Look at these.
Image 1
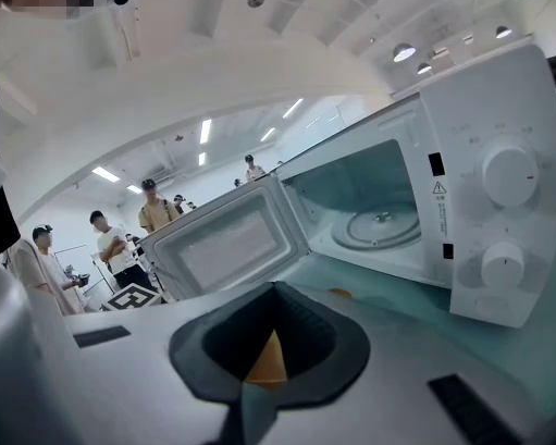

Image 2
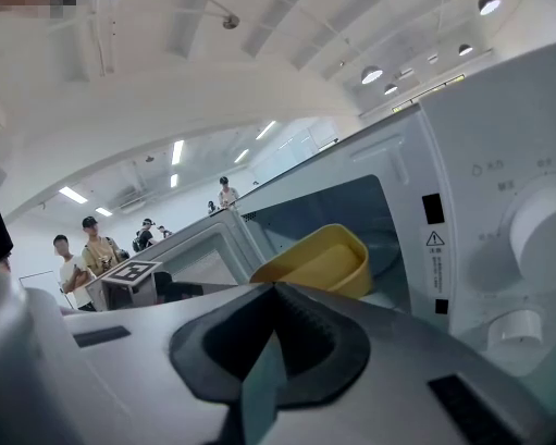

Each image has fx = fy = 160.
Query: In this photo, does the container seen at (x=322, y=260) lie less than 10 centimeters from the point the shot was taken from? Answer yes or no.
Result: no
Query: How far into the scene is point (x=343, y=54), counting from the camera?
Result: 300.1 centimeters
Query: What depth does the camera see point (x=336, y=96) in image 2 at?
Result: 421.7 centimeters
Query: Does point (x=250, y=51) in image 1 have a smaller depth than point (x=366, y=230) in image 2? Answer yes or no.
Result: no
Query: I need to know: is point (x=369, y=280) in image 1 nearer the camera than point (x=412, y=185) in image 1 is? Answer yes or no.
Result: no
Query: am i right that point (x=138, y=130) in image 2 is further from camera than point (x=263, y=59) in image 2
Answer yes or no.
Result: no
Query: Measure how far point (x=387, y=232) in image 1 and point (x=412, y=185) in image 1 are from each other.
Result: 17.8 centimeters
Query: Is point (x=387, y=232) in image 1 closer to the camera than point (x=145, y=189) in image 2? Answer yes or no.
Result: yes
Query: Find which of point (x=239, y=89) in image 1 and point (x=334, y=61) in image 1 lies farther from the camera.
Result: point (x=334, y=61) in image 1
